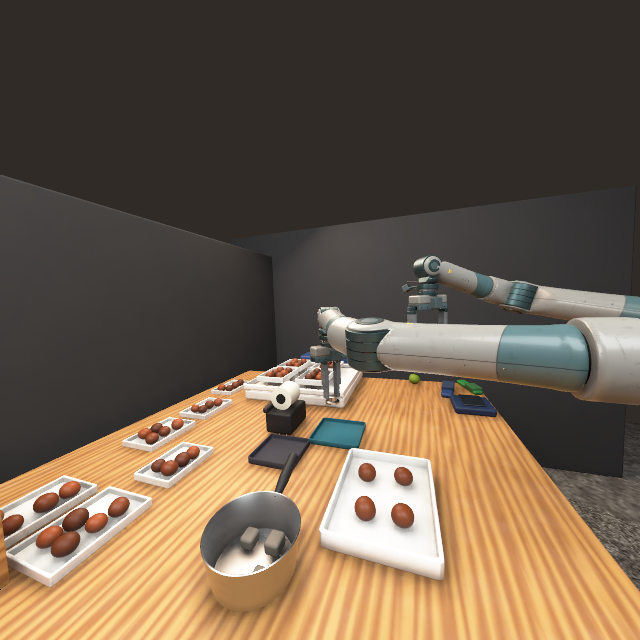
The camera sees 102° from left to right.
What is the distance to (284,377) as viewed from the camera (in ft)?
4.02

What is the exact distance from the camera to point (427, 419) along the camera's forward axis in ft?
3.16

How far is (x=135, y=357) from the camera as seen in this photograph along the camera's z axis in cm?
114.3

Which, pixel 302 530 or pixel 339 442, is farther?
pixel 339 442

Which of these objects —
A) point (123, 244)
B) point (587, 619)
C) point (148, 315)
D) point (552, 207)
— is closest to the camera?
point (587, 619)

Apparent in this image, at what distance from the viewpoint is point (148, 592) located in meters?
0.41

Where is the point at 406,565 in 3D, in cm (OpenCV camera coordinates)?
(14.1, 40.1, 42.6)

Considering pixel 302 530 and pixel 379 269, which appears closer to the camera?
pixel 302 530

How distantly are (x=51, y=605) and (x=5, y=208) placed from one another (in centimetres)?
100.8

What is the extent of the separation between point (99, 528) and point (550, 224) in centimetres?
244.6

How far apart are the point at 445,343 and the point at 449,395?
853 millimetres

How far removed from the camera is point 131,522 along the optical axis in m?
0.55

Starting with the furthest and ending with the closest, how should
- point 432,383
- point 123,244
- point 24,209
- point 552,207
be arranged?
point 552,207
point 432,383
point 123,244
point 24,209

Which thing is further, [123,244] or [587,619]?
[123,244]

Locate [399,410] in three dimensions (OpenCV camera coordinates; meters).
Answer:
(0.320, 0.364, 1.048)

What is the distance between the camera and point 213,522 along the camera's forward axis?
46.4 cm

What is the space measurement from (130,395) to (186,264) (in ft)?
2.29

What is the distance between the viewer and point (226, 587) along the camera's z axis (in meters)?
0.37

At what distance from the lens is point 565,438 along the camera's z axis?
1725 millimetres

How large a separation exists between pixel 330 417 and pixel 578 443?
72.57 inches

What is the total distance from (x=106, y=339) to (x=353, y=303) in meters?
1.56

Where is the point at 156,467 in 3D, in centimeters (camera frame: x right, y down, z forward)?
(-43.2, 39.0, 68.9)

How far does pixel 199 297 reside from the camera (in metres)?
1.50
